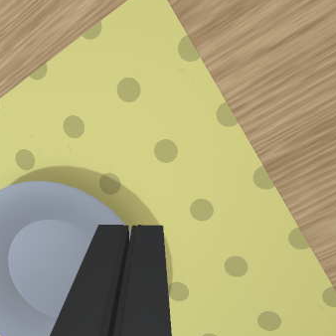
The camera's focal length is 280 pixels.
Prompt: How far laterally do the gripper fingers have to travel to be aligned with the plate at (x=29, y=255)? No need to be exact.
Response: From here, 11cm left.

